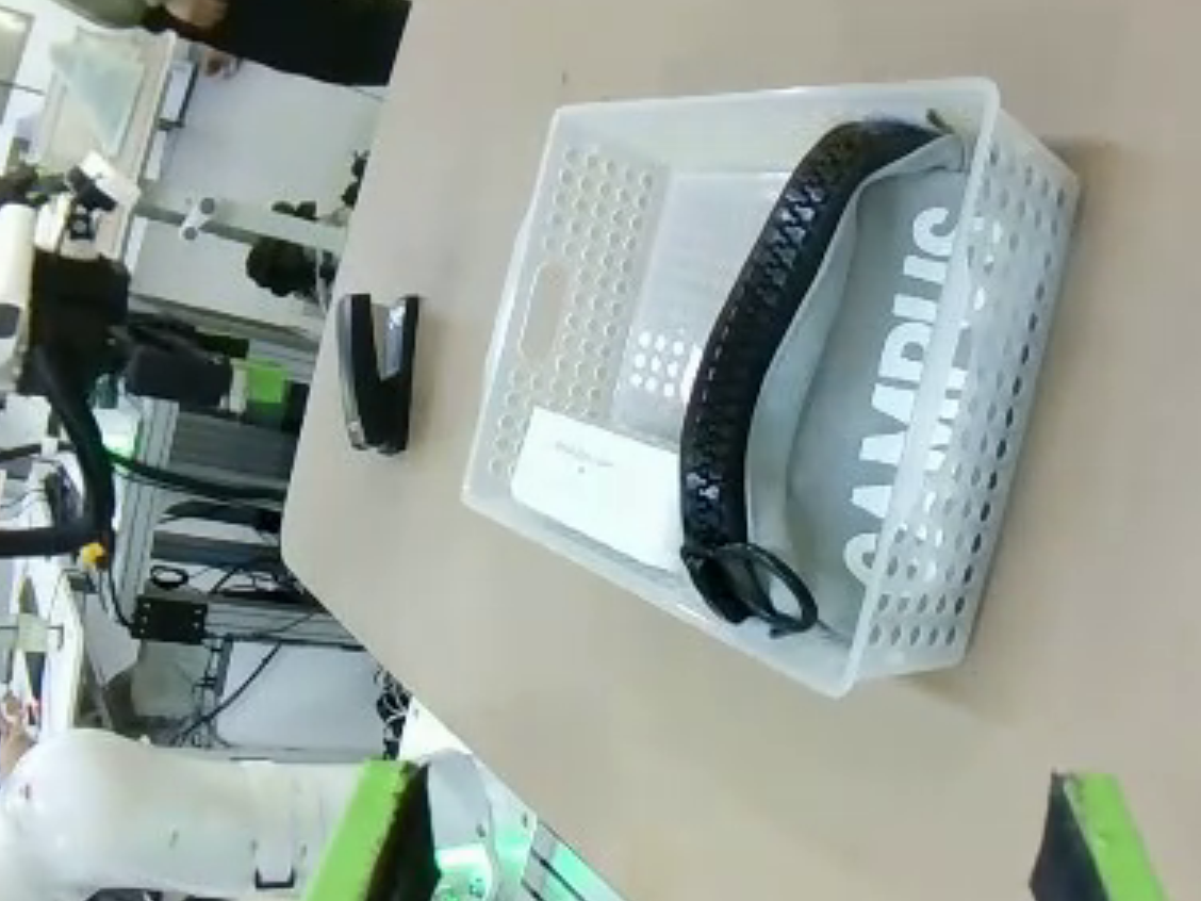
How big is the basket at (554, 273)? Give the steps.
Actual size ≈ 21.1 cm
Edges: (696, 624), (837, 86)
Size in pixels = √((837 − 696)² + (624 − 86)²) = 556 px
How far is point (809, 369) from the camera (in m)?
0.41
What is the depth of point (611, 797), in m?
0.58
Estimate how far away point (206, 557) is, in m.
2.45
